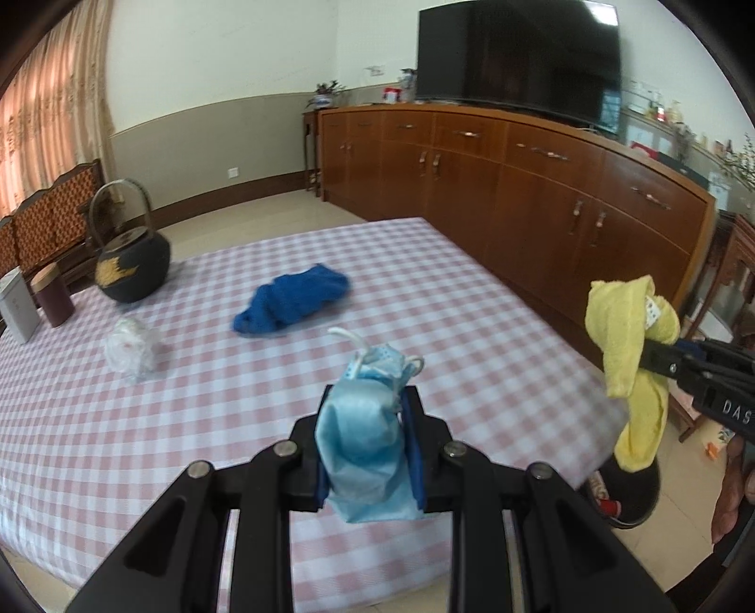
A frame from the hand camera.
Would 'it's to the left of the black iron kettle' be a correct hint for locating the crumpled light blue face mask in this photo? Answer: No
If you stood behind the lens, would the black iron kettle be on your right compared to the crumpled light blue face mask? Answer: No
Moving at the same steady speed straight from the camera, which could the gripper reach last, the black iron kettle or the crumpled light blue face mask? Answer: The black iron kettle
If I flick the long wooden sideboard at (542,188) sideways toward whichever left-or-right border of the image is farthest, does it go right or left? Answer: Left
